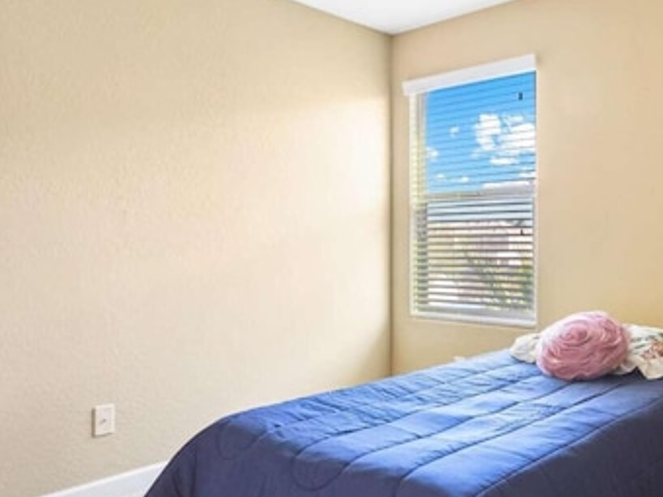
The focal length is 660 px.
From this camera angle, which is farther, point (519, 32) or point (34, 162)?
point (519, 32)

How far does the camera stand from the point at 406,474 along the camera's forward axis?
155 centimetres

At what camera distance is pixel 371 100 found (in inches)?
159

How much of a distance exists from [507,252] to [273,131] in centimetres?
144

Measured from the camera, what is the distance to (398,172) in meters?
4.13

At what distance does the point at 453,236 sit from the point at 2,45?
95.1 inches

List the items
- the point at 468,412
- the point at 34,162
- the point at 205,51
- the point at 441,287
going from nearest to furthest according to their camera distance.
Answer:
the point at 468,412 → the point at 34,162 → the point at 205,51 → the point at 441,287

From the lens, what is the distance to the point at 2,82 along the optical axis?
105 inches

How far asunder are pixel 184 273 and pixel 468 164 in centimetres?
171

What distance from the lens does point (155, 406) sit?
123 inches

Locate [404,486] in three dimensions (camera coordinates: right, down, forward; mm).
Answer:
(173, 546, 1510)

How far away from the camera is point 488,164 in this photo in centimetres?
369

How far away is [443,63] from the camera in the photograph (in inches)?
152

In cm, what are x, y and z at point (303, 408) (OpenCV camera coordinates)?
(-8, 51, 212)

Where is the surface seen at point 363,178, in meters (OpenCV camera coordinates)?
(0.21, -0.43, 3.99)

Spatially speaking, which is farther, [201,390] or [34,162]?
[201,390]

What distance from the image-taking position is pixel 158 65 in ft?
10.2

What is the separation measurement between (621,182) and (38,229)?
8.49ft

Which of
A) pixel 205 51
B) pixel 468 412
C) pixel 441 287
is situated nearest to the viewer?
pixel 468 412

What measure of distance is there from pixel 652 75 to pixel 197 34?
2166mm

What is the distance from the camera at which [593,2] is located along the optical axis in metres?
3.14

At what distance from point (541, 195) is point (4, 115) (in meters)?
2.46

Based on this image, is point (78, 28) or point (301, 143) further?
point (301, 143)
